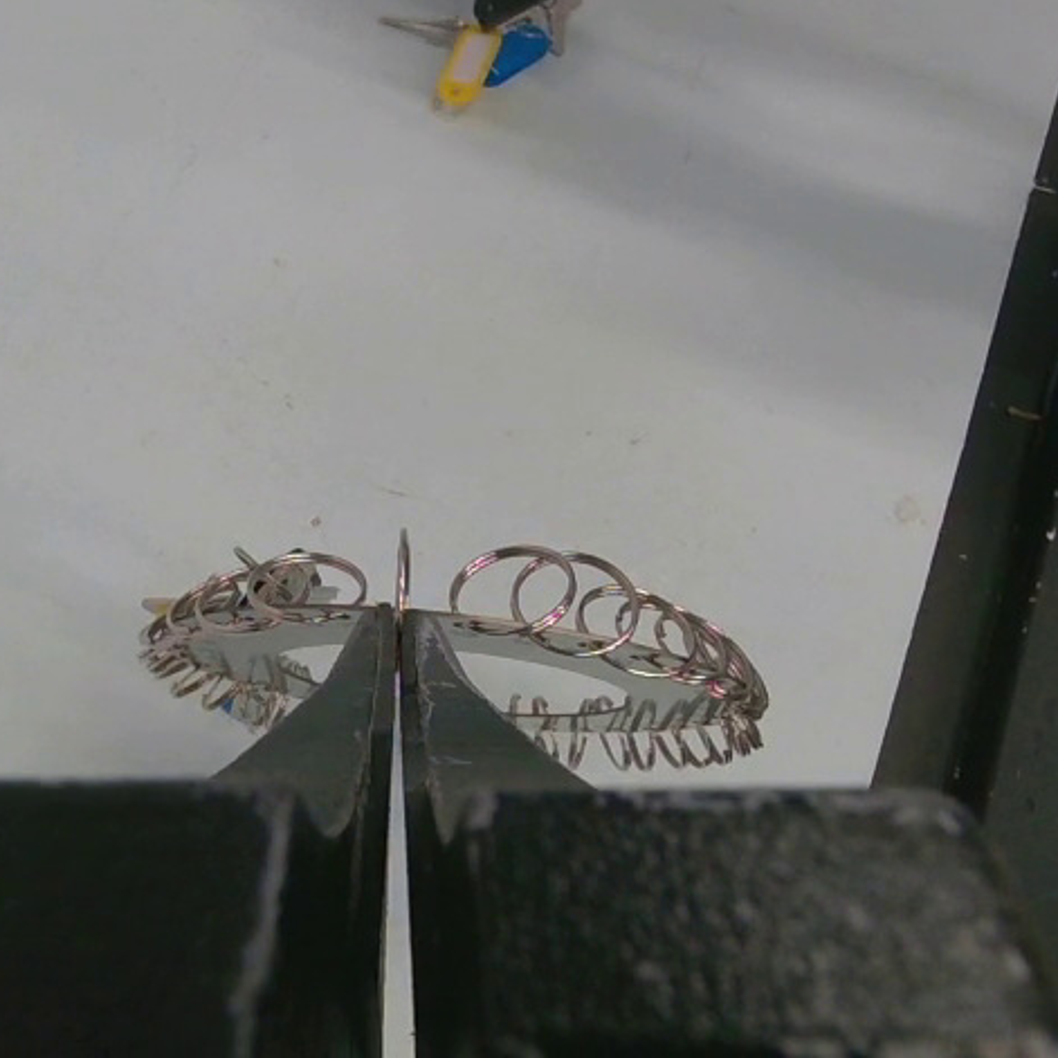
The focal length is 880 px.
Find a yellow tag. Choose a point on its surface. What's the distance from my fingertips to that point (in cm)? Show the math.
Where the fingertips would meet: at (396, 630), depth ≈ 14.9 cm
Yellow tag: at (461, 81), depth ≈ 44.2 cm
Ahead = object depth - fingertip depth = 44.2 - 14.9 = 29.3 cm
Right of the fingertips ≈ 2.9 cm
Down from the fingertips ≈ -24.2 cm
Distance = sqrt(ahead^2 + right^2 + down^2) = sqrt(29.3^2 + 2.9^2 + (-24.2)^2) = 38.1 cm
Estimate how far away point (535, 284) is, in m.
0.419
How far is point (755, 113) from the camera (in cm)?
45.2
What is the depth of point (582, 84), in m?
0.459
